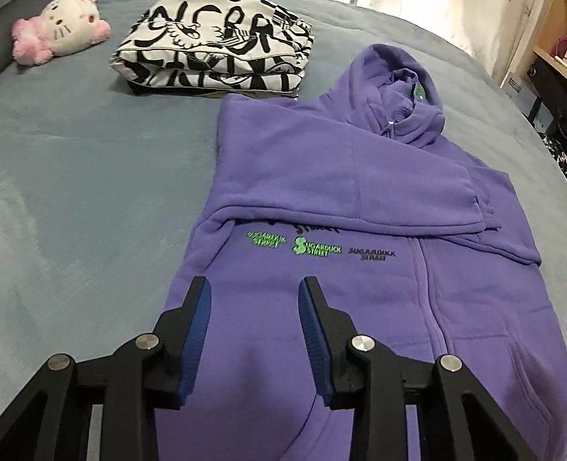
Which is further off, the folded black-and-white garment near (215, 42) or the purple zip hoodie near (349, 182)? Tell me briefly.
I think the folded black-and-white garment.
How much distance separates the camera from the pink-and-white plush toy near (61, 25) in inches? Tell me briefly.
It's 14.4 in away.
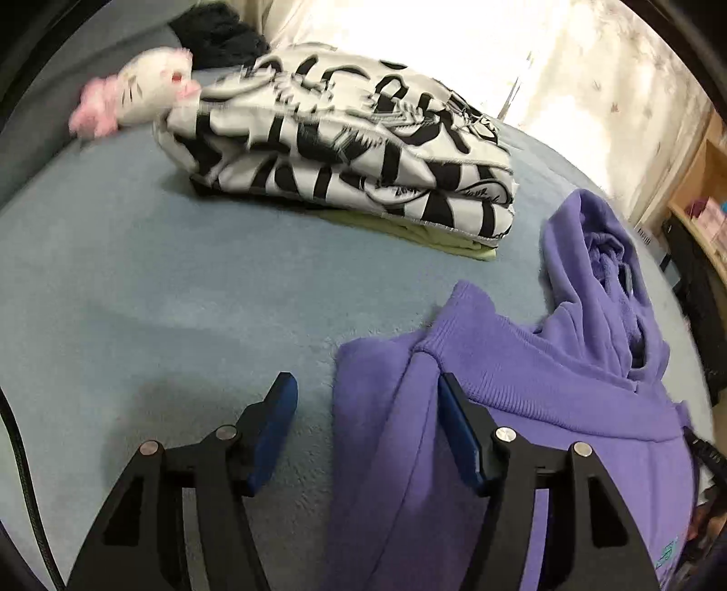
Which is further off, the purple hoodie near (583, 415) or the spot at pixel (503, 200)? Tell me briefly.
I think the spot at pixel (503, 200).
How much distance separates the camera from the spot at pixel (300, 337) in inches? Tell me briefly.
It's 5.1 in away.
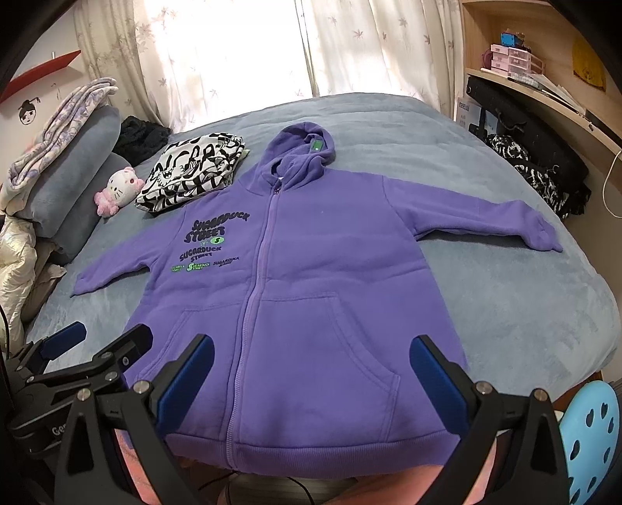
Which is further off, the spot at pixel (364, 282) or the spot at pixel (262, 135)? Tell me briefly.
I think the spot at pixel (262, 135).
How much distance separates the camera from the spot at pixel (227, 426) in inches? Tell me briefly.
It's 7.5 in away.
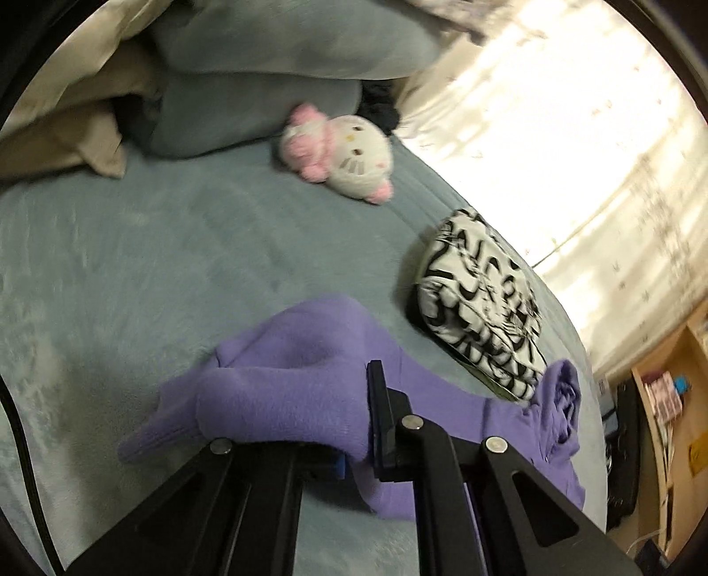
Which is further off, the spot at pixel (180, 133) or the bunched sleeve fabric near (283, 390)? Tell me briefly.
I think the spot at pixel (180, 133).
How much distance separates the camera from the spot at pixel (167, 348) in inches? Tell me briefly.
It's 6.5 in away.
